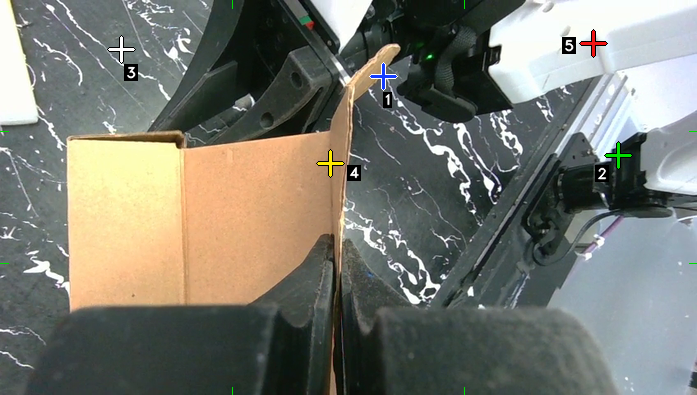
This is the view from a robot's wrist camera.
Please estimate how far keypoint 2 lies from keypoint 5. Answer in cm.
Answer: 28.5 centimetres.
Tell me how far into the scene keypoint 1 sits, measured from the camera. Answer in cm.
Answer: 38.6 centimetres.
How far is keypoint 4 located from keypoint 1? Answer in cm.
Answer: 26.4 centimetres.
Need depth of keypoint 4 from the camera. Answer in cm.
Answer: 15.6 centimetres.
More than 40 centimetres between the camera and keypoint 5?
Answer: No.
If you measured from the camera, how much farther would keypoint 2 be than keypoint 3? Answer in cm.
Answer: 14.8 centimetres.
